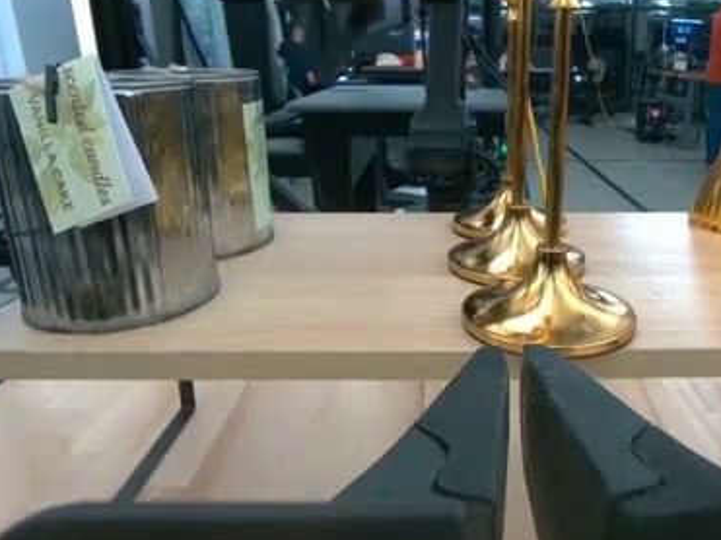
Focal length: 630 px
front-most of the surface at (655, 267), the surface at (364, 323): surface at (364, 323)
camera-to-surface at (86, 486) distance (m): 0.408
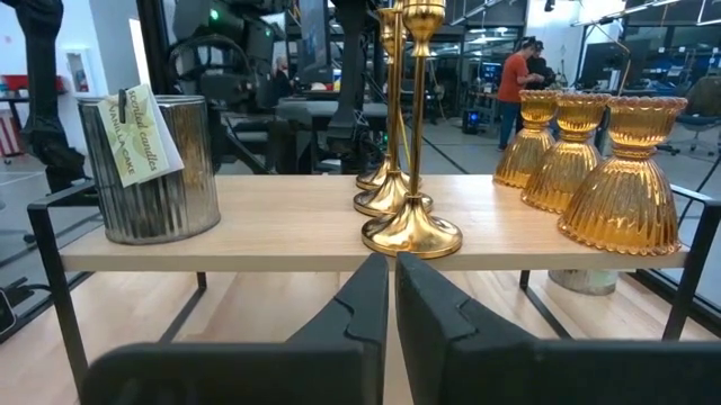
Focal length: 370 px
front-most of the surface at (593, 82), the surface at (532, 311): surface at (532, 311)
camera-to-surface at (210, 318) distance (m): 0.401
